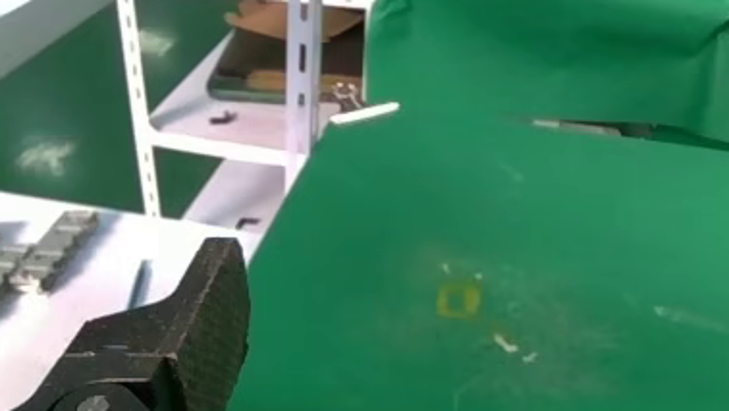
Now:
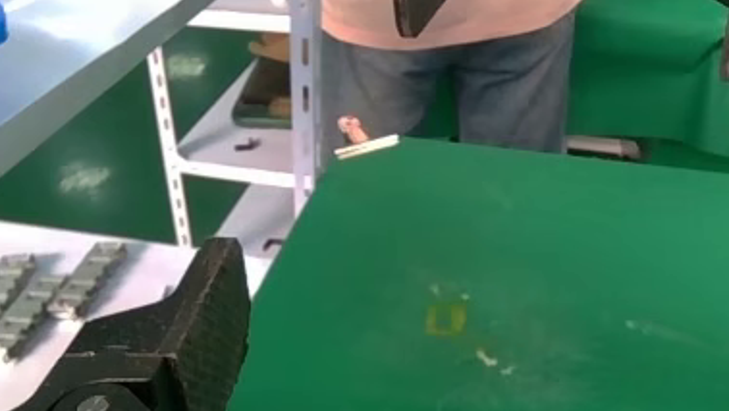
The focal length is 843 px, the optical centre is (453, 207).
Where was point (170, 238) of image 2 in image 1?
[140, 209]
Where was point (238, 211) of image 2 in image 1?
[211, 187]
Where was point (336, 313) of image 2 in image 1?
[337, 291]
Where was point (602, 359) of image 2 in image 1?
[632, 348]
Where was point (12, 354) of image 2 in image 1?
out of view
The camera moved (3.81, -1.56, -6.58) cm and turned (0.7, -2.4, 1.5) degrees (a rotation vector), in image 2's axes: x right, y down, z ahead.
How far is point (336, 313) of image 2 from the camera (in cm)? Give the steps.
Same point in image 1: (337, 291)
Lens distortion: small
Corrected for the turn = (337, 291) rotated by (-0.7, 2.4, -1.5) degrees = (375, 304)
Shift in x = 375 - 336 = 39 px
Pixels from centre = 375 - 453 = -78 px
Depth = (focal length * move right - pixels from centre * move ahead) / shift = (843 * 3.81 - (-78) * (-6.58)) / 39 = (3211.83 - 513.24) / 39 = 2698.59 / 39 = 69.2 cm
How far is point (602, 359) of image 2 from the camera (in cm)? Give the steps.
Same point in image 1: (632, 348)
Lens distortion: small
Corrected for the turn = (632, 348) rotated by (-0.7, 2.4, -1.5) degrees = (673, 355)
Shift in x = 673 - 602 = 71 px
Pixels from centre = 673 - 453 = 220 px
Depth = (focal length * move right - pixels from centre * move ahead) / shift = (843 * 3.81 - 220 * (-6.58)) / 71 = (3211.83 - (-1447.6)) / 71 = 4659.43 / 71 = 65.6 cm
